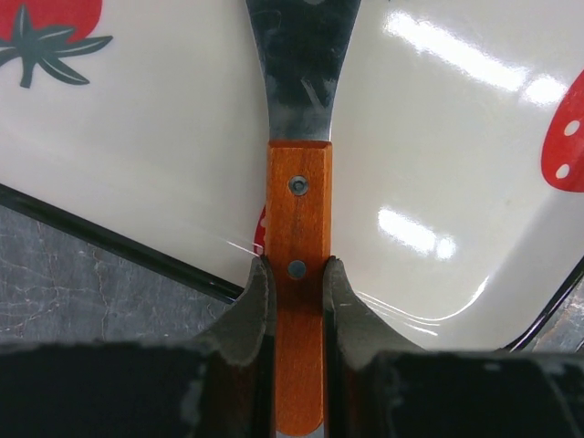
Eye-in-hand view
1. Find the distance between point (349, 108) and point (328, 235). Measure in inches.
About 1.9 in.
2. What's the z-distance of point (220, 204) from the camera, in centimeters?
About 16.6 cm.
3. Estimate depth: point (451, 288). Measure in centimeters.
About 16.8 cm.
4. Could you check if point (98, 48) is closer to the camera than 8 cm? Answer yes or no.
No.
